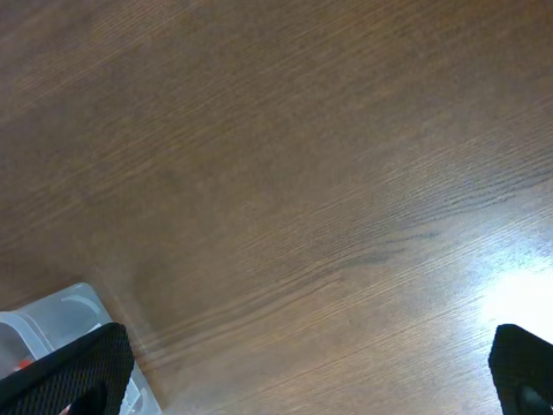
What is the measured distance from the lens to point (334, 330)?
0.36 metres

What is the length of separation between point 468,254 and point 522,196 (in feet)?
0.23

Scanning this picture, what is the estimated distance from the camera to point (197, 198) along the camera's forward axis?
13.95 inches

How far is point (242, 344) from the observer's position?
37.3 centimetres

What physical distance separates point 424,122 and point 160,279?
0.29 m

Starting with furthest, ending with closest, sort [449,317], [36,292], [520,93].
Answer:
[36,292] > [449,317] > [520,93]

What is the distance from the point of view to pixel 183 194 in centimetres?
35.5

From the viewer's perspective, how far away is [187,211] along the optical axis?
357 mm

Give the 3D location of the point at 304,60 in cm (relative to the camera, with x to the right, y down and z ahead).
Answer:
(2.5, -12.8, 32.3)

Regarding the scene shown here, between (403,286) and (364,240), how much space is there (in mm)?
59

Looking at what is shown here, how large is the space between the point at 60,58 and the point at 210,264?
228mm

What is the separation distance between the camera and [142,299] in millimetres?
377

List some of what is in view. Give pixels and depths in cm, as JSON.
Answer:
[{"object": "tub", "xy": [23, 334], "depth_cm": 28.3}]

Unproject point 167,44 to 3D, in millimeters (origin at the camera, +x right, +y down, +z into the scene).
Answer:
(-94, -143, 335)

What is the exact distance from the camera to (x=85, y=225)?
0.37 m

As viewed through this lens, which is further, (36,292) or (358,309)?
(36,292)

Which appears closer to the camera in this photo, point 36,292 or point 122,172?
point 122,172

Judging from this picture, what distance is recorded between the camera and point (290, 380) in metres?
0.37
